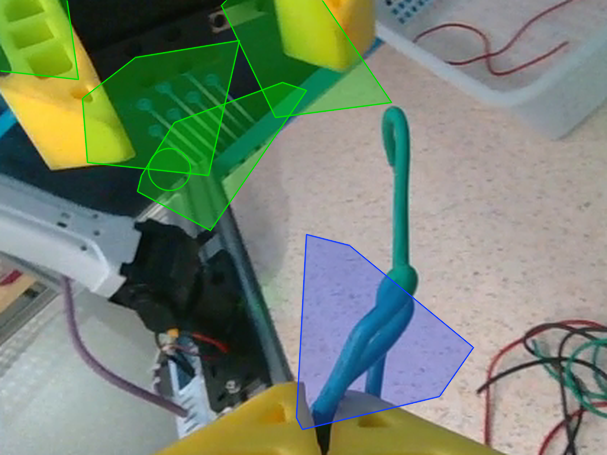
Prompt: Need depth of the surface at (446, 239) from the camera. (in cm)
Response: 51.5

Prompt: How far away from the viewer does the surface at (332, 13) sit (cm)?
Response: 16.8

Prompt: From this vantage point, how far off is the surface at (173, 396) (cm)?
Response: 62.0

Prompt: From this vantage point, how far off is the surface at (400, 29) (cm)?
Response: 69.5

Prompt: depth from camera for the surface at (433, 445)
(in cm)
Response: 7.2

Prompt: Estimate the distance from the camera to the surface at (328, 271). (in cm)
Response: 58.1

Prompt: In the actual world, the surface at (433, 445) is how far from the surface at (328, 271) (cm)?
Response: 51.0

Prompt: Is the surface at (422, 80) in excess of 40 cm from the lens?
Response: yes

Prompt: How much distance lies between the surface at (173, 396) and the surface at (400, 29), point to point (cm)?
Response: 50.7

